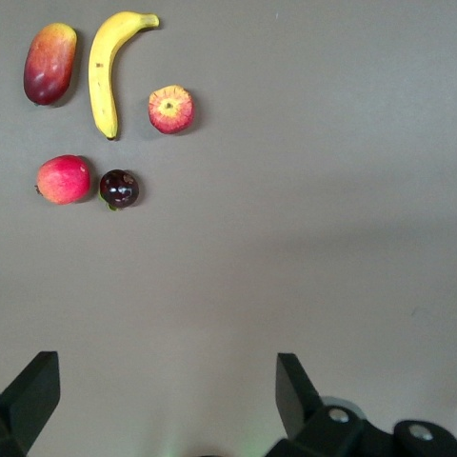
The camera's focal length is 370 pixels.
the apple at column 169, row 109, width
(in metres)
0.067 metres
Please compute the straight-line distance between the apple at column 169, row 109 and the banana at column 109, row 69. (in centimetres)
11.7 centimetres
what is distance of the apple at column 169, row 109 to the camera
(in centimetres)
52.3 centimetres
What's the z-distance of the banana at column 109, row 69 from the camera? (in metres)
0.547 metres
